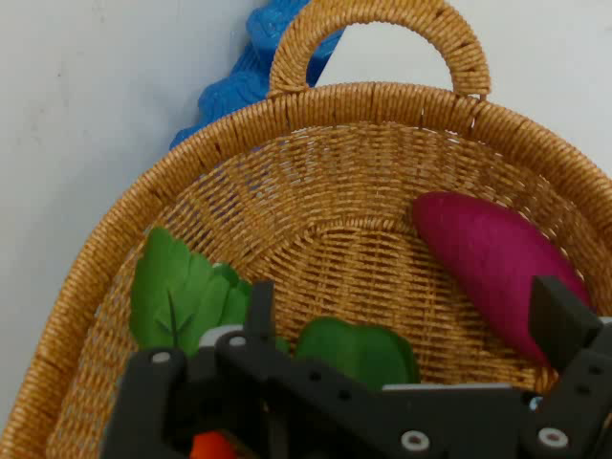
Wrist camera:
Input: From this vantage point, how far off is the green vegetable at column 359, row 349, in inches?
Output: It's roughly 9.4 inches from the lens.
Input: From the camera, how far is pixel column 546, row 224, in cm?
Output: The depth is 28.3 centimeters.
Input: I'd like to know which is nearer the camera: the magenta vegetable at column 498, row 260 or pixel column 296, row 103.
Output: The magenta vegetable at column 498, row 260 is nearer.
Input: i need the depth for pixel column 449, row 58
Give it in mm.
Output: About 276 millimeters.
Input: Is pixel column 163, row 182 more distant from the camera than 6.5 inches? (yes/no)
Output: Yes.
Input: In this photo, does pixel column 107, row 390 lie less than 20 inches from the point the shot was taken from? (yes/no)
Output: Yes.
